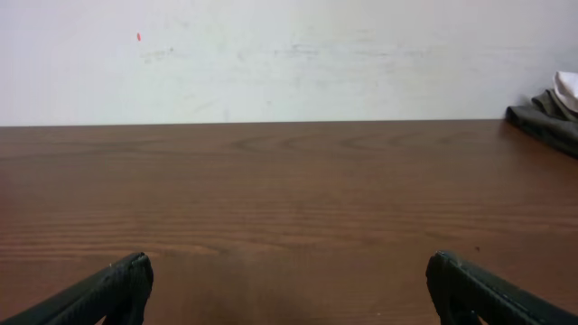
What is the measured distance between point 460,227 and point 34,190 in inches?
22.33

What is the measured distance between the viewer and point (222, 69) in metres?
0.559

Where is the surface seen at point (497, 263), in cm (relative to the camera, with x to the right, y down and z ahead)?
(22.3, 10.9, 31.5)

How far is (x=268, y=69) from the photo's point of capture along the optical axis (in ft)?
1.867

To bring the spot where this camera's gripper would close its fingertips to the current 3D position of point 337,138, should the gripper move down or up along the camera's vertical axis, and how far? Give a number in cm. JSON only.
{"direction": "up", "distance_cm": 8.1}

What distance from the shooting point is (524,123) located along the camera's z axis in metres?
0.616

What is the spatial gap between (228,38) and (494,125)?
59.2 cm

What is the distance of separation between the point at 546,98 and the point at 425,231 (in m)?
0.471

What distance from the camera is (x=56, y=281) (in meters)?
0.280

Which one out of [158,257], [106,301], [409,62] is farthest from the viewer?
[409,62]

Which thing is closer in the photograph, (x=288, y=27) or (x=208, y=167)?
(x=208, y=167)

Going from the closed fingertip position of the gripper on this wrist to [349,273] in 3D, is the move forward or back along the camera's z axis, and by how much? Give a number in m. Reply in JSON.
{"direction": "forward", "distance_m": 0.203}

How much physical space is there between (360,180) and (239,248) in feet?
0.705

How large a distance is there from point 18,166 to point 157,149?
20.2cm

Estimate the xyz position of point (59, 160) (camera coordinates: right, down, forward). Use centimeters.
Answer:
(-37.7, -0.4, 47.1)

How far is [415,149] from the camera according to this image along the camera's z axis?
1.758 feet

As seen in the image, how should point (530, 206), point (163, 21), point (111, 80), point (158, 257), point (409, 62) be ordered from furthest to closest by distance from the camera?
1. point (409, 62)
2. point (111, 80)
3. point (163, 21)
4. point (530, 206)
5. point (158, 257)

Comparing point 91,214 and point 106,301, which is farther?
point 91,214

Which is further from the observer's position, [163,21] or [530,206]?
[163,21]

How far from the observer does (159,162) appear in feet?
1.545

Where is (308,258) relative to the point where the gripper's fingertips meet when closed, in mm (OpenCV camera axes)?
(19, 69, 219)

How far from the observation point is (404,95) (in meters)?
0.624

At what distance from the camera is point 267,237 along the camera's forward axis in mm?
339

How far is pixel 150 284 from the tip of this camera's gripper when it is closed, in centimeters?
4.6

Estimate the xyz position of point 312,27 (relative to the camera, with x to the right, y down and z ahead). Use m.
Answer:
(0.040, -0.249, 0.538)

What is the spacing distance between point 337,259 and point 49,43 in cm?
59.6

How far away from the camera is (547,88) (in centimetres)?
64.7
